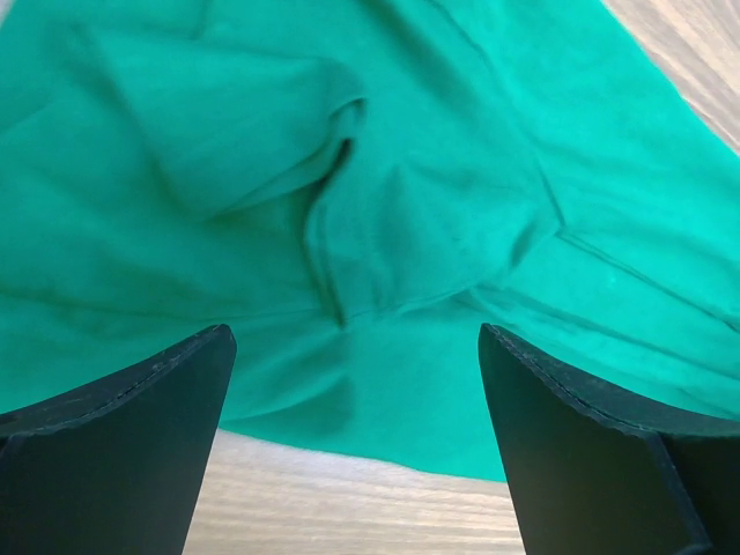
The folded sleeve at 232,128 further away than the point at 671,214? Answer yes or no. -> No.
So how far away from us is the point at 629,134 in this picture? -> Roughly 24.2 cm.
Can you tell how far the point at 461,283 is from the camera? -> Roughly 22.2 cm from the viewpoint.
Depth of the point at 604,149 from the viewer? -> The point at 604,149 sits about 23.8 cm away.
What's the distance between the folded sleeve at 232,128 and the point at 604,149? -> Estimated: 18.9 cm.
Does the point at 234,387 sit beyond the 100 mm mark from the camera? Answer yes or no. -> Yes.
